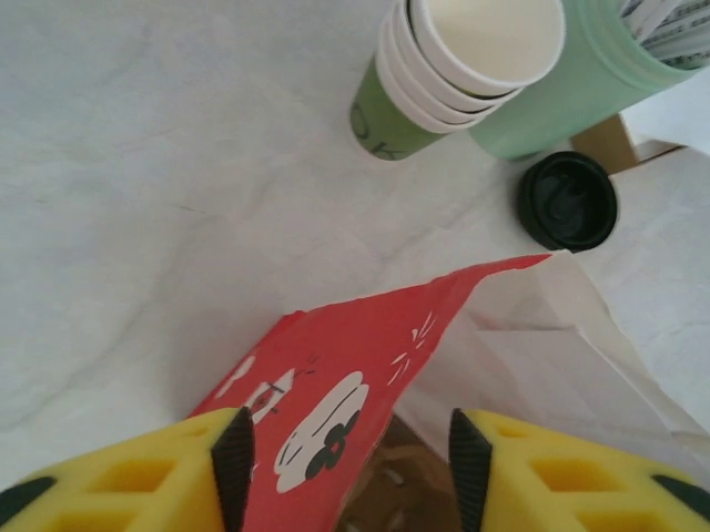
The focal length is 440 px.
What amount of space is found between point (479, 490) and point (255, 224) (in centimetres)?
27.8

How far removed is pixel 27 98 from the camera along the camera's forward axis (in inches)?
11.42

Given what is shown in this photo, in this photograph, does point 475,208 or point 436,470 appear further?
point 475,208

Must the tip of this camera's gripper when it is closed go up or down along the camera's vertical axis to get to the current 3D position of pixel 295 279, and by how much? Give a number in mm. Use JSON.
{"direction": "up", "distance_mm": 26}

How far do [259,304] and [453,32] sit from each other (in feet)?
0.705

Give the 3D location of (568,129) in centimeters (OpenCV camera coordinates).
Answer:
(17.6, -11.1, 34.5)

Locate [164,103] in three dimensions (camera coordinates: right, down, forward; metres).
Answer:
(-0.135, -0.120, 0.317)

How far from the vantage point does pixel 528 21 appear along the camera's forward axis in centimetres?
23.5

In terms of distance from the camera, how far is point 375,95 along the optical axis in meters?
0.282

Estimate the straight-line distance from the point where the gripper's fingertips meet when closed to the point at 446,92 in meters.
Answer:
0.196

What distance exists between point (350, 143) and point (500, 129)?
129mm

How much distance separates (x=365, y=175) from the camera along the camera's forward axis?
0.360 meters

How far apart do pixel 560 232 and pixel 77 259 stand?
0.387 m

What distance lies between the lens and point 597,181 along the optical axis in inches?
15.31

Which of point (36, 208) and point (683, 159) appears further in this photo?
point (683, 159)

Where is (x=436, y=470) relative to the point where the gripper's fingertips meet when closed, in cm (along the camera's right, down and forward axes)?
(6.2, 11.0, 21.7)

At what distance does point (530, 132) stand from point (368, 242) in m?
0.161

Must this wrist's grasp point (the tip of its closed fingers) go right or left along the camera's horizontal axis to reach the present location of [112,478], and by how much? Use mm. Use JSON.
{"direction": "left", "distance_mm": 37}

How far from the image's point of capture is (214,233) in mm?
318

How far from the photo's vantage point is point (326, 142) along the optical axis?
35.3 centimetres

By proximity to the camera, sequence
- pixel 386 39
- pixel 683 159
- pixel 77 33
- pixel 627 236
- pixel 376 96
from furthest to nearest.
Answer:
pixel 683 159 → pixel 627 236 → pixel 77 33 → pixel 376 96 → pixel 386 39

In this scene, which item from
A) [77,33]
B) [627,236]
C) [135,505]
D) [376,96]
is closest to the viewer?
[135,505]

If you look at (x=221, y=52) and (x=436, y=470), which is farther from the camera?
(x=221, y=52)

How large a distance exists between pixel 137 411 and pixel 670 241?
1.738ft

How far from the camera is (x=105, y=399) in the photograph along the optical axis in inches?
11.21

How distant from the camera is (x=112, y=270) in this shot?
294 millimetres

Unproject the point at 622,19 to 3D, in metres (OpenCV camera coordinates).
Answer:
(0.160, -0.145, 0.251)
